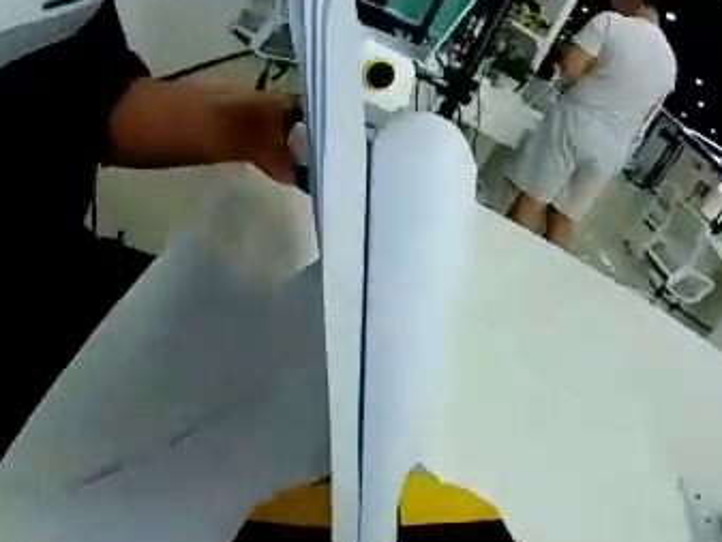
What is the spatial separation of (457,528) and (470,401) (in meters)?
0.279

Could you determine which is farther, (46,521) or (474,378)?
(474,378)

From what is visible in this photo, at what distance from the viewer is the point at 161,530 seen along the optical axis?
17.8 cm

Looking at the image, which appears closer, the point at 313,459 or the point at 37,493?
the point at 37,493

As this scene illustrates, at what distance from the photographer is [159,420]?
0.225 m

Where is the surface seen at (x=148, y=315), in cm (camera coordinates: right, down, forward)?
(-14.2, 3.0, 27.8)

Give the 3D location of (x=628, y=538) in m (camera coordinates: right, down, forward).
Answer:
(0.228, 0.230, 0.285)

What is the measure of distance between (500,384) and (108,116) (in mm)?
466

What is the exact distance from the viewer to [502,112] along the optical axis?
78.63 inches

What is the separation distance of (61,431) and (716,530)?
0.615 metres

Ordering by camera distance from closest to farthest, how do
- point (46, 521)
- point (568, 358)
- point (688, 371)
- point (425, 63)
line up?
point (46, 521), point (568, 358), point (688, 371), point (425, 63)

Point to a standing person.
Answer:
(594, 106)

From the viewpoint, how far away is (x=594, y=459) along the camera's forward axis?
351mm

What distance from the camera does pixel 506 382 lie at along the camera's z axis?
38.8 centimetres

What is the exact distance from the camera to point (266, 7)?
220.3 centimetres

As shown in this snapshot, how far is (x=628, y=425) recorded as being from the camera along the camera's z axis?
416 mm

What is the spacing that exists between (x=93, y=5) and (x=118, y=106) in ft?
0.662

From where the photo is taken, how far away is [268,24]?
218.2 centimetres
